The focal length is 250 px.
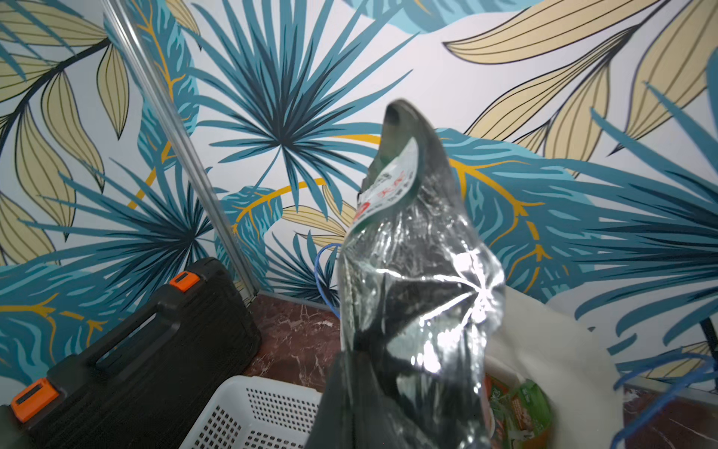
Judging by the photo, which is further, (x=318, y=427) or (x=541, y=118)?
(x=541, y=118)

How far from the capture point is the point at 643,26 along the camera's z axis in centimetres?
29.1

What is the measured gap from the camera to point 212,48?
20.02 inches

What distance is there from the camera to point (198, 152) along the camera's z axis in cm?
67.4

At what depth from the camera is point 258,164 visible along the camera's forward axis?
0.62m

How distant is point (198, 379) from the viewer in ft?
1.71

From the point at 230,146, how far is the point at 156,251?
30.8 cm

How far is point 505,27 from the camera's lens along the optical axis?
0.34 metres

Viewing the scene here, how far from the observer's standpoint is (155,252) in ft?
2.06

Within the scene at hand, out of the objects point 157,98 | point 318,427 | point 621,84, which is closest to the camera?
point 318,427

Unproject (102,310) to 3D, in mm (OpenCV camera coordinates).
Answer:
(-536, 180, 538)

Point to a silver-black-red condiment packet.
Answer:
(420,291)

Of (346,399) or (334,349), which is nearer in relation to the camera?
(346,399)

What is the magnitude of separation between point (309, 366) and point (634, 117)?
28.33 inches

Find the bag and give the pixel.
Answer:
(544,341)

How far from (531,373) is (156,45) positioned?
0.94 metres

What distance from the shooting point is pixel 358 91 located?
44.6 centimetres

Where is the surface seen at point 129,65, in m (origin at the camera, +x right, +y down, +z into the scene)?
(-0.494, -0.320, 0.557)

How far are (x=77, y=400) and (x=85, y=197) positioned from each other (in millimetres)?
347
